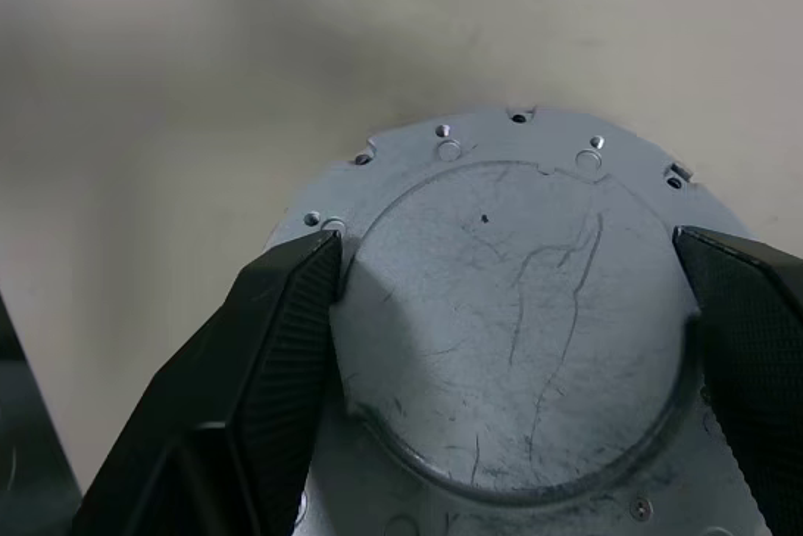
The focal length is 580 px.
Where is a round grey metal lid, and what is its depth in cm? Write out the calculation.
Location: (509, 317)
Edge pixels: (369, 144), (663, 431)
Size in pixels = √((663 − 369)² + (431 − 144)²) = 411 px
Physical size ≈ 6.8 cm
Distance from the camera = focal length × physical size ÷ size in pixels = 580 × 6.8 ÷ 411 = 9.6 cm
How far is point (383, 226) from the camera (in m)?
0.100
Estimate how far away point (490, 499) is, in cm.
7.9
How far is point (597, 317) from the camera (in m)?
0.091
